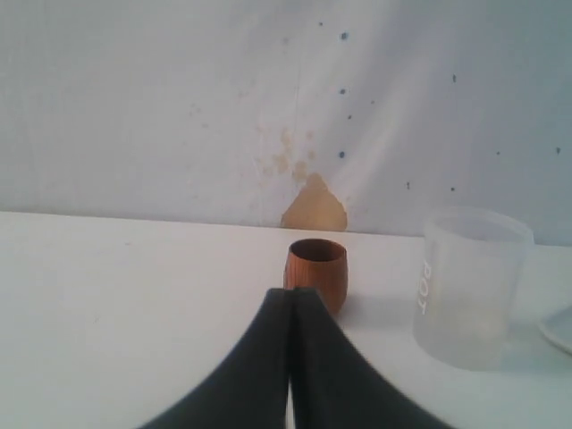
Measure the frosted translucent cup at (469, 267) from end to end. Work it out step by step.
Actual size ≈ 15.8 cm
Edges: (444, 361), (485, 210)
Size in the image = sqrt((485 - 444)^2 + (361 - 210)^2) = 156 px
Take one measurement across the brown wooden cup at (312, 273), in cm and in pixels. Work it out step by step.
Actual size ≈ 7.2 cm
Edges: (285, 268), (347, 280)
Size in the image = sqrt((347 - 285)^2 + (280 - 268)^2) = 63 px
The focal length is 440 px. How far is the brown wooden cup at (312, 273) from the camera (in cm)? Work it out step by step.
Distance from the camera = focal length * actual size / size in the image = 440 * 7.2 / 63 = 50.3 cm
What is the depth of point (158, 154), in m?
0.682
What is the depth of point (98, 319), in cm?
46.7
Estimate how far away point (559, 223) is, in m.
0.723
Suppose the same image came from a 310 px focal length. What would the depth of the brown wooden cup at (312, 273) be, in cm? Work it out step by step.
Distance from the camera = focal length * actual size / size in the image = 310 * 7.2 / 63 = 35.4 cm
